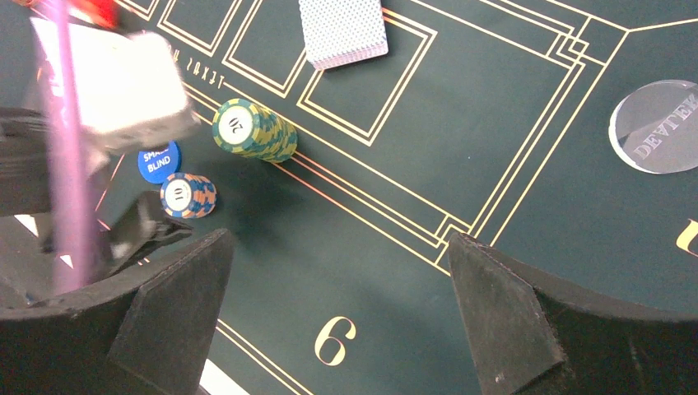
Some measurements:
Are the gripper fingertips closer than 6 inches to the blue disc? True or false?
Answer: False
